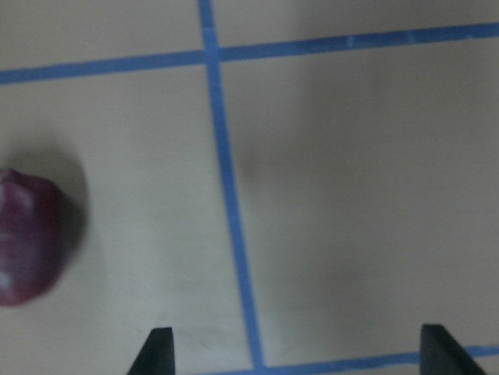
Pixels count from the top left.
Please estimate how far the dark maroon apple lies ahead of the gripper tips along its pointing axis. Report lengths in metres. approx. 0.103 meters
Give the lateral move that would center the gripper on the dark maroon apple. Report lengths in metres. left by 0.170 meters
